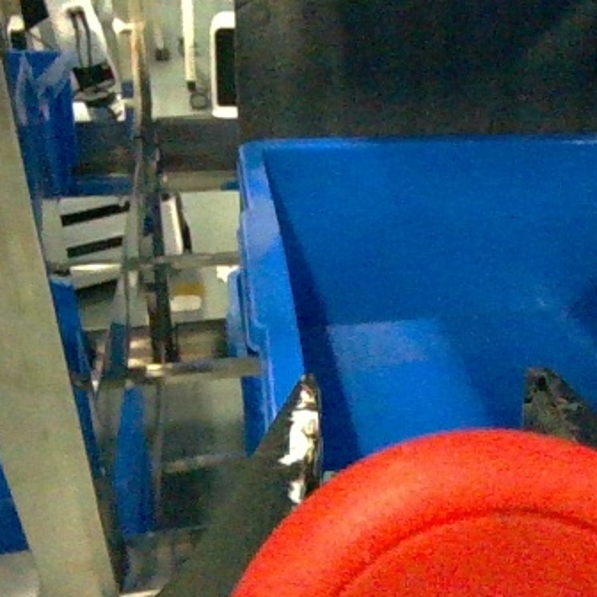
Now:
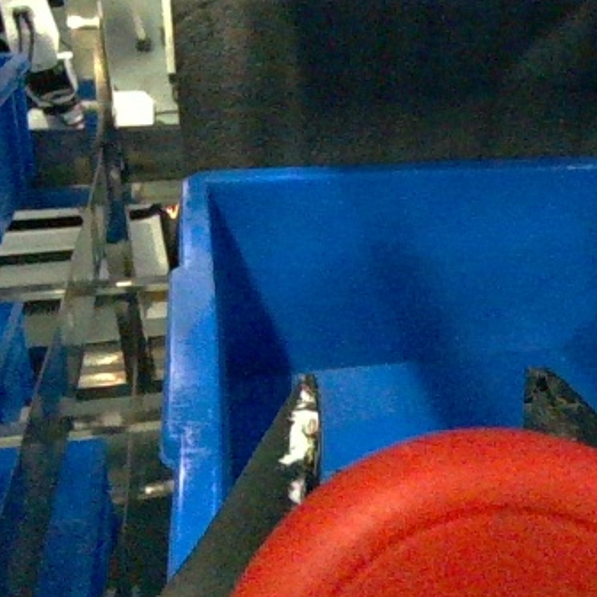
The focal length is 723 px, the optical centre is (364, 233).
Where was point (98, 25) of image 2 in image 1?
[135, 30]
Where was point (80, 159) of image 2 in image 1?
[120, 149]
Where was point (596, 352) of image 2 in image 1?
out of view
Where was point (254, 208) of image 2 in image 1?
[301, 174]
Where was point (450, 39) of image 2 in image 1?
[472, 28]
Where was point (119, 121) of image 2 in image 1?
[156, 115]
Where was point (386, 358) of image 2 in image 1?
[412, 315]
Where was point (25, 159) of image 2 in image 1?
[72, 147]
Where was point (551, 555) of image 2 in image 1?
on the gripper
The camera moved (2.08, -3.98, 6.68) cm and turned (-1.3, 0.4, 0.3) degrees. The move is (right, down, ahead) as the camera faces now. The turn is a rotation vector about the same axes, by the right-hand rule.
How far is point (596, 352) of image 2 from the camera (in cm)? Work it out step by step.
Same point in image 1: out of view, so can't triangulate
Depth by eye ~ 58.7 cm
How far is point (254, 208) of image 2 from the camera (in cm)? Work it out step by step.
Same point in image 1: (301, 174)
Lens distortion: small
Corrected for the turn = (301, 174) rotated by (1.3, -0.4, -0.3) degrees = (295, 158)
Disparity in y = 158 - 208 = -50 px
Pixels from centre = 158 - 233 = -75 px
Depth = (focal length * move down - pixels from centre * move ahead) / disparity = (723 * (-3.98) - (-75) * 6.68) / (-50) = (-2877.54 - (-501)) / (-50) = -2376.54 / (-50) = 47.5 cm
